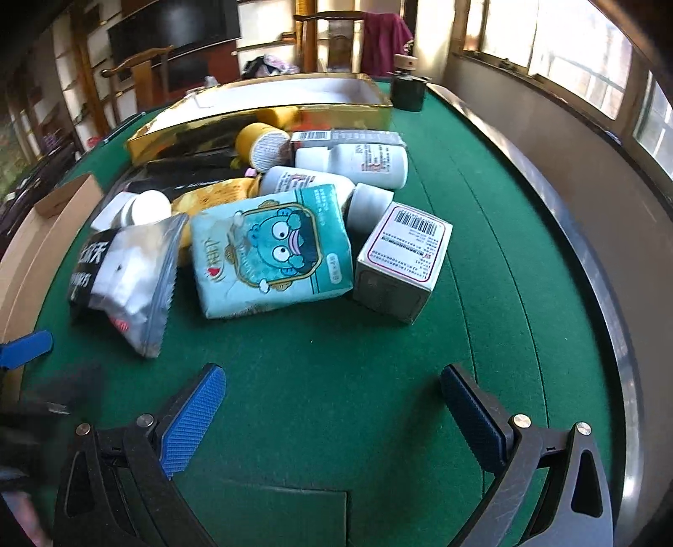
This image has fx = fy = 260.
Looking through the camera, the teal tissue pack is about 12 centimeters away.
A gripper closing on the white barcoded box seen at [400, 261] needs an opening of about 4 centimeters.
Of the gold box seen at [332, 95] and the white barcoded box seen at [400, 261], the one farther from the camera is the gold box.
